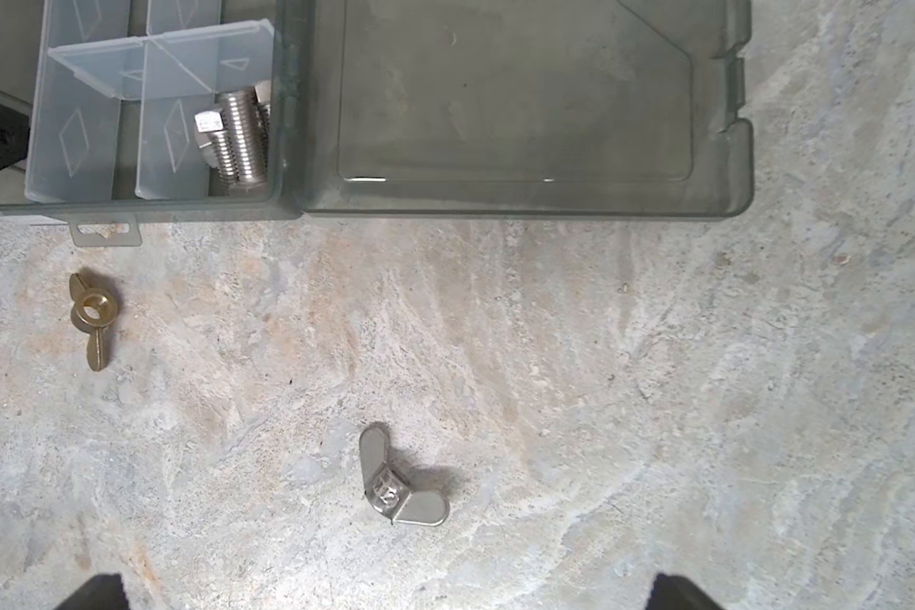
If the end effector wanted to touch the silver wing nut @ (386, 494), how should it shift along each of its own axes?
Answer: Right: 0.3 cm, down: 10.0 cm, forward: 12.1 cm.
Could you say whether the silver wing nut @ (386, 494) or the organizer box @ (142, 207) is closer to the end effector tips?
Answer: The silver wing nut.
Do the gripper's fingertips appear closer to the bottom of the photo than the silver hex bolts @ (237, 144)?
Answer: Yes.
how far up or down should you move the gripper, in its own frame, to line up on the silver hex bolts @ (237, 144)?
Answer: Up: 2.6 cm.
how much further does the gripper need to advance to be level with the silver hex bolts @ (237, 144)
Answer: 23.2 cm.
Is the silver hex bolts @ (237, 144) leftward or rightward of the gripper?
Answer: Left.
